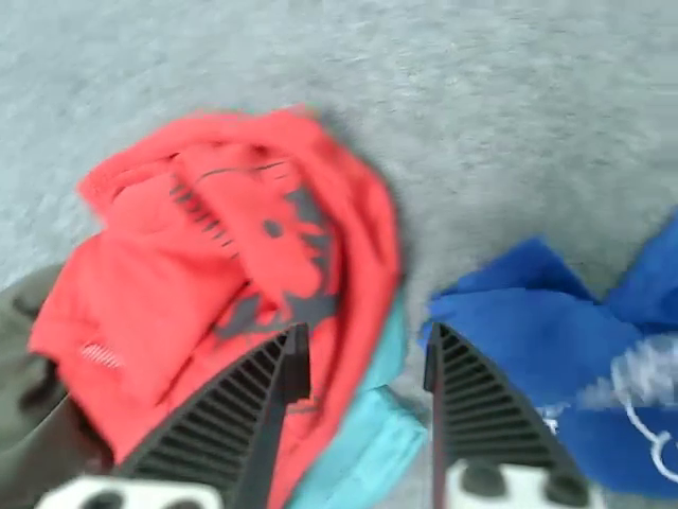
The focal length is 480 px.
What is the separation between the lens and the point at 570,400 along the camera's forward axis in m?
0.247

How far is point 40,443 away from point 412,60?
0.292 meters

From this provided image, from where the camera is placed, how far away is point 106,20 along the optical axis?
34.3cm

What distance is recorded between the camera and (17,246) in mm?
321

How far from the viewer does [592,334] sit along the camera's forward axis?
24.8 centimetres

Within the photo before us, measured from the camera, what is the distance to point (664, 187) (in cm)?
26.4

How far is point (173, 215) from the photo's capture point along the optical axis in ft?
0.768

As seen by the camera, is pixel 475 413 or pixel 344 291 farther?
pixel 344 291

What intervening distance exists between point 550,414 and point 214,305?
0.180 metres

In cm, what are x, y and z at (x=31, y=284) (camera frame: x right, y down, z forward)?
(-18.0, 1.7, 28.2)

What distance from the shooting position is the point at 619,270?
260mm

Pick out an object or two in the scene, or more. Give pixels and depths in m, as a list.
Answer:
- heaped red shirt [213, 266]: 0.234 m

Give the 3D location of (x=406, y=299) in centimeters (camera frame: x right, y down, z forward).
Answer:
(4.0, 2.5, 27.5)

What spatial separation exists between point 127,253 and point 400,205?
5.98 inches

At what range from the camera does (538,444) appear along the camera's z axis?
8.5 cm

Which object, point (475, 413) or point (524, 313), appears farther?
point (524, 313)

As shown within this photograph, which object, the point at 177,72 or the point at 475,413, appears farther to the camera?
the point at 177,72

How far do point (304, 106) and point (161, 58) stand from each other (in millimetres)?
110
